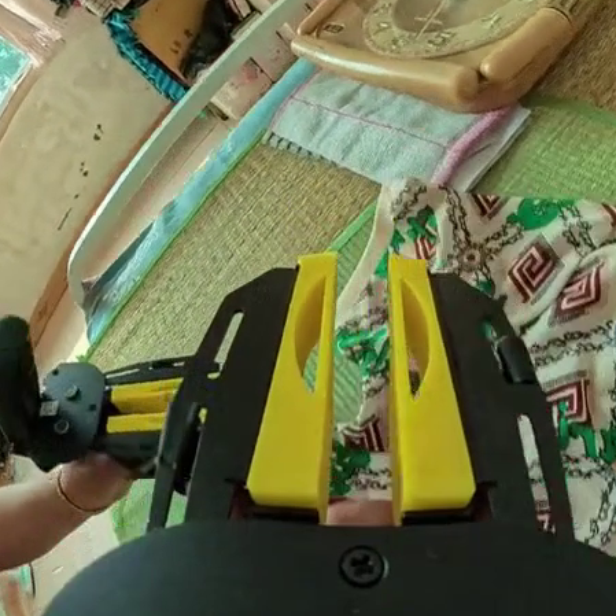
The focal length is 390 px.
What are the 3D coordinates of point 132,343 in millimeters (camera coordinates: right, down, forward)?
(-299, 64, 632)

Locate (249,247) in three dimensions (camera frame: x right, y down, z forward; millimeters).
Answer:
(-80, -80, 515)

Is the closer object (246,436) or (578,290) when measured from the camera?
(246,436)

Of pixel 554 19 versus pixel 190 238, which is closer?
pixel 554 19

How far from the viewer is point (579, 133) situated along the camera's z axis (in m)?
0.275

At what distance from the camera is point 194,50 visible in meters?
1.657

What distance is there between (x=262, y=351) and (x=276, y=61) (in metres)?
1.929

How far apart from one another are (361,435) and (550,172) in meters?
0.275

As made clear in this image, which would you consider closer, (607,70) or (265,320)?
(265,320)

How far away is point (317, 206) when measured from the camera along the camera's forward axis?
0.459 metres

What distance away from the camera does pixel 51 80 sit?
1.920 meters

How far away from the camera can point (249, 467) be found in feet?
0.224

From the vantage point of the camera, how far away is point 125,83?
2158 millimetres

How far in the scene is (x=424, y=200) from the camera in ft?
0.993

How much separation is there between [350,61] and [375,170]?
14.7 centimetres

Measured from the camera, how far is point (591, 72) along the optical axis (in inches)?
10.91

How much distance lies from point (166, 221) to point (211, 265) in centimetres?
20.7

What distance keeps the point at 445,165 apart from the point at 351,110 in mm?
180

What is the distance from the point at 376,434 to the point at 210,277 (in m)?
0.364

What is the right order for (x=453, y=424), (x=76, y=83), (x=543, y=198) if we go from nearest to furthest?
(x=453, y=424) < (x=543, y=198) < (x=76, y=83)

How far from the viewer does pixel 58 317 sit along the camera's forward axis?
293.5 cm

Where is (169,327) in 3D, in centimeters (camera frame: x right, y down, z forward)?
(-21.0, 3.1, 57.5)

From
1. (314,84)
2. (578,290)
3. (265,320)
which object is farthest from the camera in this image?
(314,84)
